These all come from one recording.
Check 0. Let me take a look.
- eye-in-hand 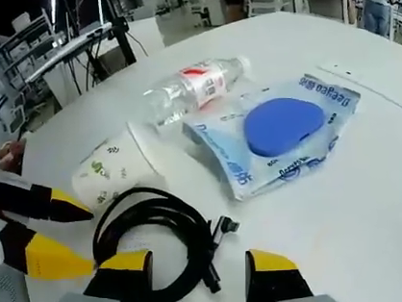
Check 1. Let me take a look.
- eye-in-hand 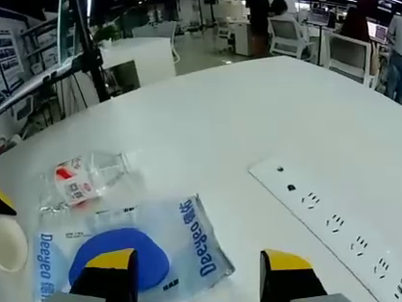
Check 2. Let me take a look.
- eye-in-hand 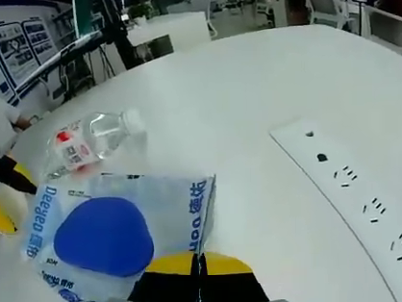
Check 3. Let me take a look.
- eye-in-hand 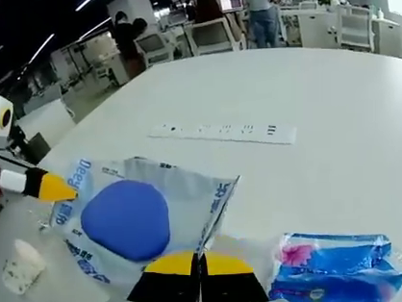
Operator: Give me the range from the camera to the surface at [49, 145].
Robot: approximately 161.9 centimeters
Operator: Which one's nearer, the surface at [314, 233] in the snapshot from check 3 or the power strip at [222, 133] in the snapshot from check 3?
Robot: the surface at [314, 233] in the snapshot from check 3
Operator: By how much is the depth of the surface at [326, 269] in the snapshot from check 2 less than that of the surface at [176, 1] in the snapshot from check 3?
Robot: 255.9 centimeters
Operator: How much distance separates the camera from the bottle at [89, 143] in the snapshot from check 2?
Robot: approximately 21.1 centimeters
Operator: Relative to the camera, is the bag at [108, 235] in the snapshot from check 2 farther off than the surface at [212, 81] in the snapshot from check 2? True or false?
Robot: false
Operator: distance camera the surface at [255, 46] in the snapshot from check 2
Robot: approximately 44.9 centimeters
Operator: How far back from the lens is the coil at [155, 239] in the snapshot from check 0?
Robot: approximately 16.4 centimeters
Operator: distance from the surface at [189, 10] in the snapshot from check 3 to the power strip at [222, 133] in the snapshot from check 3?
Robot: approximately 355.8 centimeters
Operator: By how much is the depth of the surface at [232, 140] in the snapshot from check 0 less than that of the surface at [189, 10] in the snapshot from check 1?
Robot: 402.2 centimeters
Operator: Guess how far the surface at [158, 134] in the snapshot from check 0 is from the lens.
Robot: approximately 26.8 centimeters
